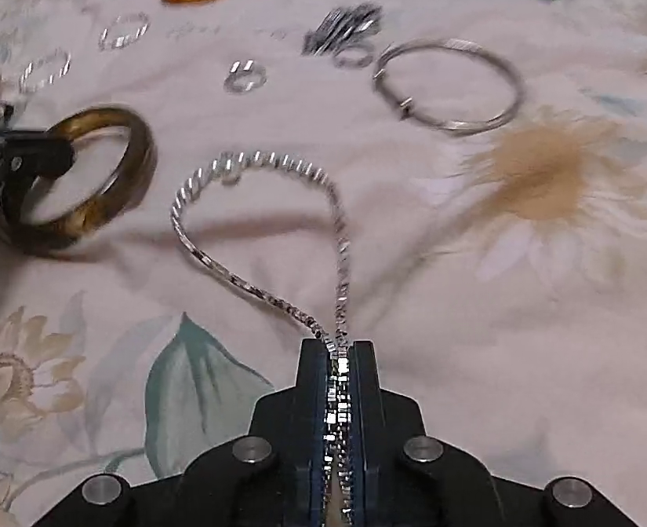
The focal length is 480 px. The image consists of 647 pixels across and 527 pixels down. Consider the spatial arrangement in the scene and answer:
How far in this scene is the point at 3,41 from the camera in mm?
308

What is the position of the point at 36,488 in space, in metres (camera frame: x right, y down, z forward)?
(-0.085, 0.069, 0.115)

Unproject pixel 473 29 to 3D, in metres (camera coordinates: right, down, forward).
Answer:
(0.080, -0.124, 0.228)

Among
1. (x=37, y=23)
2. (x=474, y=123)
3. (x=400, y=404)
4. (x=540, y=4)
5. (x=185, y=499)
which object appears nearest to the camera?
(x=185, y=499)

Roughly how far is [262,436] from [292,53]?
0.647 ft

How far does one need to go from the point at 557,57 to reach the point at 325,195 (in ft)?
0.468

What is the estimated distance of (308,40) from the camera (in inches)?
9.26

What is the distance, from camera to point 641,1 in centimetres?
23.6

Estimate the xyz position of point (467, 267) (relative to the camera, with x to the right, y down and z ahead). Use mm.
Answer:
(43, 2, 140)

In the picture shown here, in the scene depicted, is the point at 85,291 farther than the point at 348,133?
No

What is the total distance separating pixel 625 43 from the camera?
20.5 cm

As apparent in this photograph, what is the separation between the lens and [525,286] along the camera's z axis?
0.133m

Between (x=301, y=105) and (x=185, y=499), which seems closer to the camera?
(x=185, y=499)

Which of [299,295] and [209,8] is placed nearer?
[299,295]

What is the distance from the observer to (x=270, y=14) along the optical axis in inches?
10.20

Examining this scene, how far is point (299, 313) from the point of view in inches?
5.52

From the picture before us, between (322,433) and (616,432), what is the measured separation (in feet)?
0.258

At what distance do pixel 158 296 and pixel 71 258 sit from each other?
4.4 cm

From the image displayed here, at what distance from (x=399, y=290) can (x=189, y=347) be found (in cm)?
6.4

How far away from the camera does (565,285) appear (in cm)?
13.0

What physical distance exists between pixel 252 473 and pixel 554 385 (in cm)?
8.3

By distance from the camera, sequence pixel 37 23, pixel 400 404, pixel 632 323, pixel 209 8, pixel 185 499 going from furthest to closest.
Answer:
pixel 37 23, pixel 209 8, pixel 632 323, pixel 400 404, pixel 185 499

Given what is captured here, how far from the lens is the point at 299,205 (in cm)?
16.4
